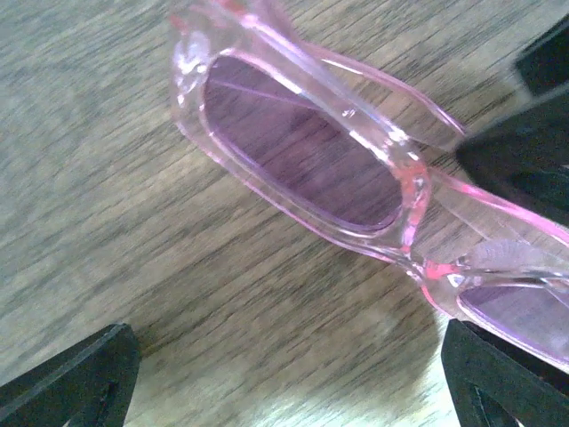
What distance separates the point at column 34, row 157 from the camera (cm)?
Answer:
9.5 cm, roughly.
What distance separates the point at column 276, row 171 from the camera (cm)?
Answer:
9.8 cm, roughly.
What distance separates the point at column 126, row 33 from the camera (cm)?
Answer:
9.5 cm, roughly.
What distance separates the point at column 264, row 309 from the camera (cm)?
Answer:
10.0 cm, roughly.
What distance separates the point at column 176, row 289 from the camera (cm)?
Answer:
9.8 cm, roughly.
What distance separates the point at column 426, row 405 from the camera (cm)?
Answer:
10.3 cm, roughly.
